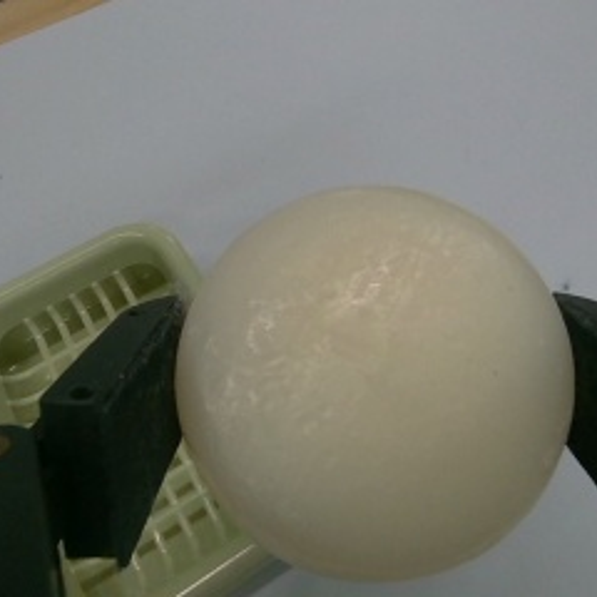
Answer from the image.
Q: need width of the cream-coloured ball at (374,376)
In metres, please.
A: 0.060
